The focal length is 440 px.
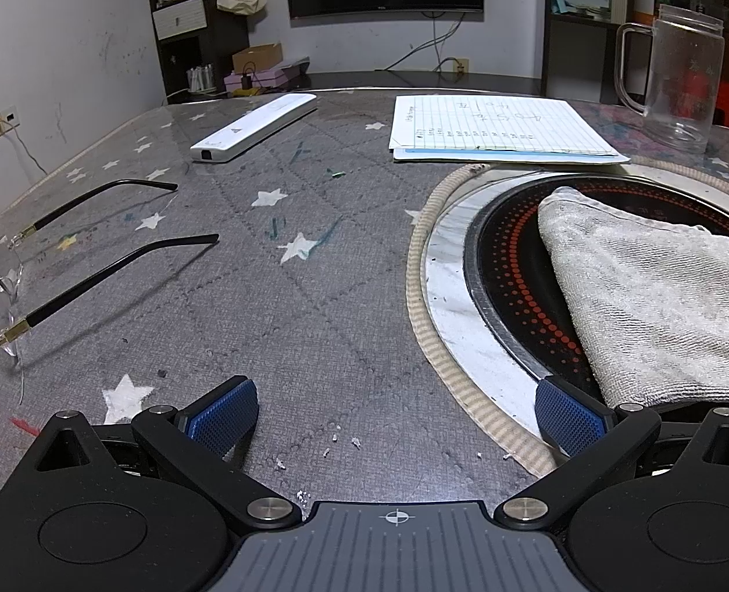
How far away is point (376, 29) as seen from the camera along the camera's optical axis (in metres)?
1.961

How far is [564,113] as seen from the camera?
38.5cm

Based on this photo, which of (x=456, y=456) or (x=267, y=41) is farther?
(x=267, y=41)

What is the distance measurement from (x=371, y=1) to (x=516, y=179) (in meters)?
2.110

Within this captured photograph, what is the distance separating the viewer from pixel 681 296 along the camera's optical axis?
0.549 ft

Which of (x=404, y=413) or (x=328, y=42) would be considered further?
(x=328, y=42)

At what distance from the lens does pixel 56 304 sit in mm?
210

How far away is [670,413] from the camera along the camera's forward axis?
0.435ft

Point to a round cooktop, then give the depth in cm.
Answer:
(504, 276), 20.5 cm

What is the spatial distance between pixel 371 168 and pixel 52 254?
0.838 ft

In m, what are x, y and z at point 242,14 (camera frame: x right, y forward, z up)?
(-0.685, 1.901, 1.495)

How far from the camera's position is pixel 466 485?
129mm

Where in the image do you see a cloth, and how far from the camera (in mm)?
[678, 304], 163 mm

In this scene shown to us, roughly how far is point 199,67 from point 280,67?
1.515ft

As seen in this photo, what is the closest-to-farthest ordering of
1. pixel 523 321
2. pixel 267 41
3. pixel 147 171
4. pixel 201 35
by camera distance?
pixel 523 321 < pixel 147 171 < pixel 201 35 < pixel 267 41

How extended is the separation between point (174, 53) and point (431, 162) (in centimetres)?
233.2

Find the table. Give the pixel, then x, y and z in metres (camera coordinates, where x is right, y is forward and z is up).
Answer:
(313, 304), at (-0.024, 0.202, -0.004)

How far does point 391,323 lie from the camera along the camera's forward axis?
0.188 meters

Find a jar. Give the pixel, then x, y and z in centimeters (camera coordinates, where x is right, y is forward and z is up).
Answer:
(681,71), at (28.9, 27.9, 20.7)

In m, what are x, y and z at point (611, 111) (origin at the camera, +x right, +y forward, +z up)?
(0.284, 0.411, 0.215)

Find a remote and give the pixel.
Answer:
(254, 128)

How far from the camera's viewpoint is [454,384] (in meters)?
0.160
